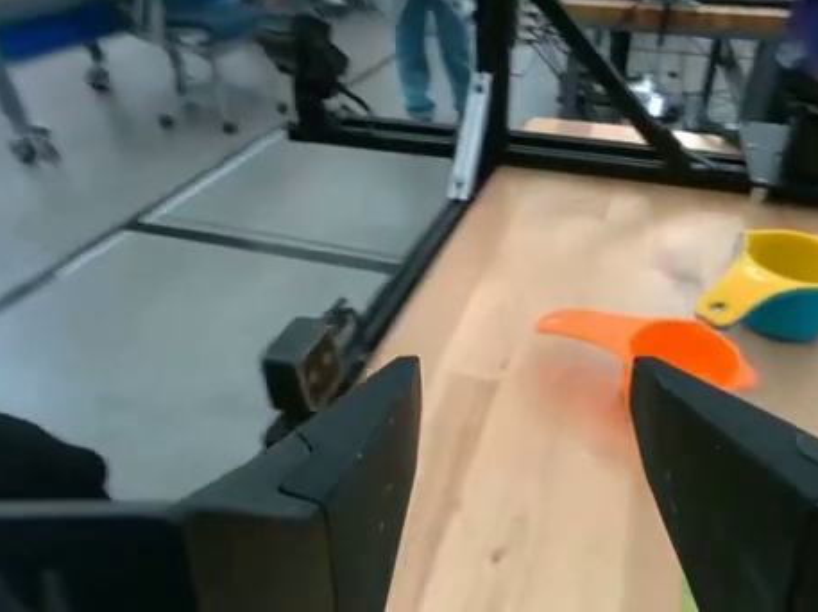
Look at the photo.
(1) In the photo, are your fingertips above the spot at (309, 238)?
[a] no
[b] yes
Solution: a
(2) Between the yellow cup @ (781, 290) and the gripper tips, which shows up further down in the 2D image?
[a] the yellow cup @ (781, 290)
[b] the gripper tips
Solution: b
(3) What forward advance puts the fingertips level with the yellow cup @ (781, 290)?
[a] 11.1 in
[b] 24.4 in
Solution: a
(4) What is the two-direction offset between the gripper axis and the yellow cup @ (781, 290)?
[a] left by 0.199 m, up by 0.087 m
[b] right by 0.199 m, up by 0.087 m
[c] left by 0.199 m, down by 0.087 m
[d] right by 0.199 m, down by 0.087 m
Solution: d
